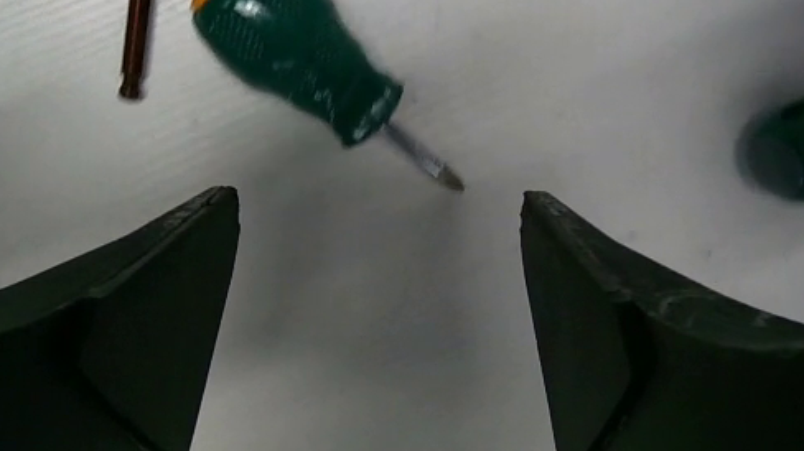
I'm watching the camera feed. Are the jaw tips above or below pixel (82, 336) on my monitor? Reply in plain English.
The jaw tips appear above pixel (82, 336) in the frame.
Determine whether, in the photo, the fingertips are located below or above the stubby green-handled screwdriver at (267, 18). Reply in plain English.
The fingertips appear below the stubby green-handled screwdriver at (267, 18) in the photo.
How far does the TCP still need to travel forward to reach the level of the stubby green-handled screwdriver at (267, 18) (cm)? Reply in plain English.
The gripper's remaining advance to be level with the stubby green-handled screwdriver at (267, 18) is 4.4cm.
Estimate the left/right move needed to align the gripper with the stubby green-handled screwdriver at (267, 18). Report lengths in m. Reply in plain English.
The side-to-side move that centers the gripper on the stubby green-handled screwdriver at (267, 18) is 0.028m left.
